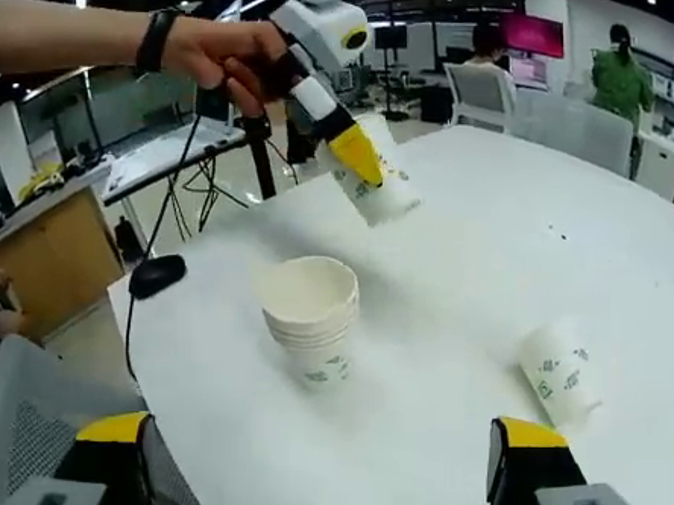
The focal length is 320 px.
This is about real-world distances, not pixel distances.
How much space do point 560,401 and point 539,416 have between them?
0.03 meters

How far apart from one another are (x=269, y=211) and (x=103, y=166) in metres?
1.39

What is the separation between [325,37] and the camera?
217 millimetres

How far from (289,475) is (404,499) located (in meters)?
0.09

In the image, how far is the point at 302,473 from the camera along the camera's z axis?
210 mm

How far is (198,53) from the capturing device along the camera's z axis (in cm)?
22.1

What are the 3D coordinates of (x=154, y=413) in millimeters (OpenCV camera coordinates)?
(-185, 164, 256)

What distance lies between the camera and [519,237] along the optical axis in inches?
17.88

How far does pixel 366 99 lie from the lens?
15.242ft

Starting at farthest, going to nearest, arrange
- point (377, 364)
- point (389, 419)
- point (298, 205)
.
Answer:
point (298, 205) > point (377, 364) > point (389, 419)

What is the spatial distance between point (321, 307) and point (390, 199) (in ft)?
0.32

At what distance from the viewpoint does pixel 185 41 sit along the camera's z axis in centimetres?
21.0

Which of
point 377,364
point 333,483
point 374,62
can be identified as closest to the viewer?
point 333,483

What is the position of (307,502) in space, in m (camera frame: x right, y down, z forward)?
(-0.020, 0.192, 0.189)

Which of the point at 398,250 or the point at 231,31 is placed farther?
the point at 398,250

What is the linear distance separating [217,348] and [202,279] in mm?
139

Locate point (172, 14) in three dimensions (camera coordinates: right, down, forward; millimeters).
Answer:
(-143, -217, 198)

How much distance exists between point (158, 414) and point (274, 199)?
462 millimetres

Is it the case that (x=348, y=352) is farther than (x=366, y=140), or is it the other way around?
(x=348, y=352)

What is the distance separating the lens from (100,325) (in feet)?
4.54

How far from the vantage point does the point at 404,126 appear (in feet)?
11.52

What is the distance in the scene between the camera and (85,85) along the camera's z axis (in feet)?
11.91

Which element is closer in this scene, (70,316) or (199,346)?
(199,346)
